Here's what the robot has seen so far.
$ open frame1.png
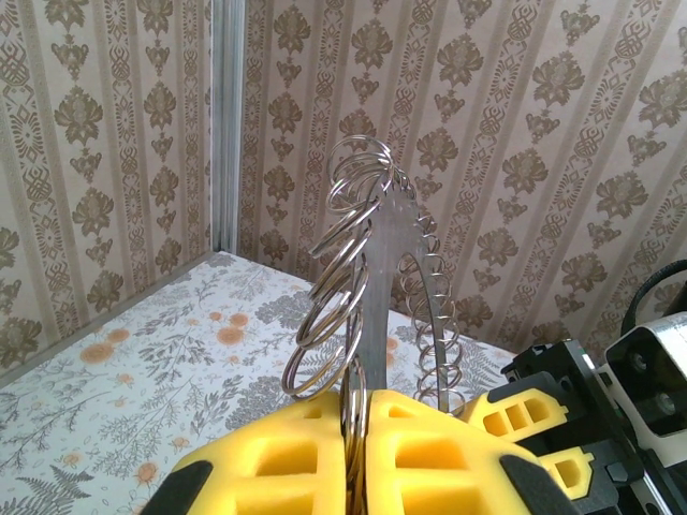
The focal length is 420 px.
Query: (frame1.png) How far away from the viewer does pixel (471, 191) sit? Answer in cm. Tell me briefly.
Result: About 69.5 centimetres from the camera.
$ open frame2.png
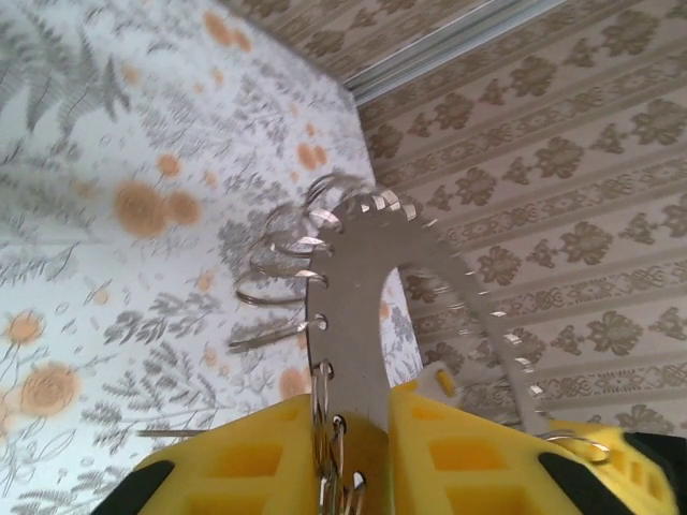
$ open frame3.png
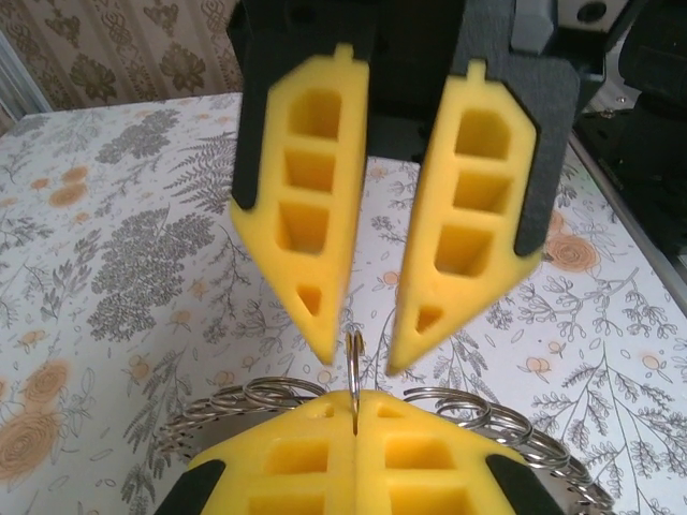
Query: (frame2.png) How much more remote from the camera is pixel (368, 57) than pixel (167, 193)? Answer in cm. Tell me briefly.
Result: Just about 39.3 centimetres.
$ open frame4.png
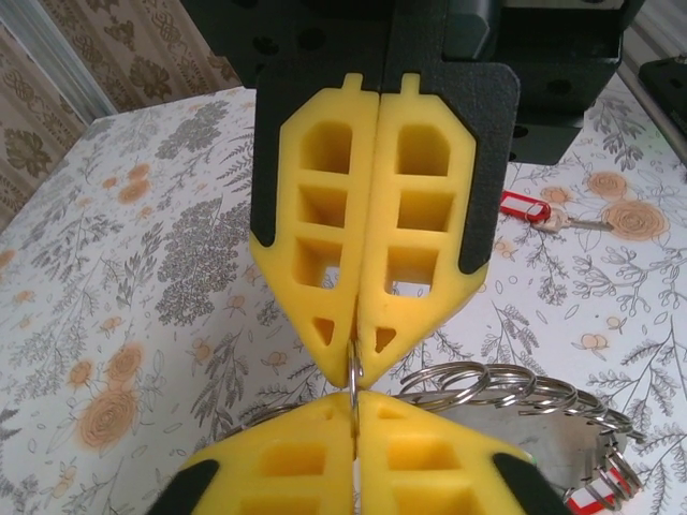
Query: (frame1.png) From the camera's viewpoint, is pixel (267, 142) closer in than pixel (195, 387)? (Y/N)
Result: N
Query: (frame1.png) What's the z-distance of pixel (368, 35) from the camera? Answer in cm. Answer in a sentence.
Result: It's about 65.7 centimetres away.
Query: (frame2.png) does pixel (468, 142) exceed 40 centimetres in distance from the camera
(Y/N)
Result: Y
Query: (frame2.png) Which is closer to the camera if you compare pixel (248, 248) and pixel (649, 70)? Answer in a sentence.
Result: Pixel (248, 248) is closer.
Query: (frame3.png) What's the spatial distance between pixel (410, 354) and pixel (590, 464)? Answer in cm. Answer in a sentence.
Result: The distance is about 20.0 centimetres.
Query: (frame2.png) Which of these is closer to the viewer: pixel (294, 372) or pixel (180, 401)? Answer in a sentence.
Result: It's pixel (180, 401).
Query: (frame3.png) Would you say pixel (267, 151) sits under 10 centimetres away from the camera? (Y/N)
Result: Y
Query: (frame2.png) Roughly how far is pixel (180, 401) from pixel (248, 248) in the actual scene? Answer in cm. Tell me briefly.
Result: About 16.1 centimetres, straight-line.
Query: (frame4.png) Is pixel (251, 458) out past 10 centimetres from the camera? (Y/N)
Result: N
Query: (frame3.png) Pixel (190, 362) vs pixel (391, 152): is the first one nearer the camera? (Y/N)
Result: N
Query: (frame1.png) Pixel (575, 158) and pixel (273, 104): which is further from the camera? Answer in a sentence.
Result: Pixel (273, 104) is more distant.
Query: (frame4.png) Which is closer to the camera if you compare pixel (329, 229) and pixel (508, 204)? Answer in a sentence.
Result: That's pixel (329, 229).
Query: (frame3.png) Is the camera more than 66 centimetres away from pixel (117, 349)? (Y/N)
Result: N
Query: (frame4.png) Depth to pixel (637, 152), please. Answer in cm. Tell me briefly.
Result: 33.6 centimetres or so.
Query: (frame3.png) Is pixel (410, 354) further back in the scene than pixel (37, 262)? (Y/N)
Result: N
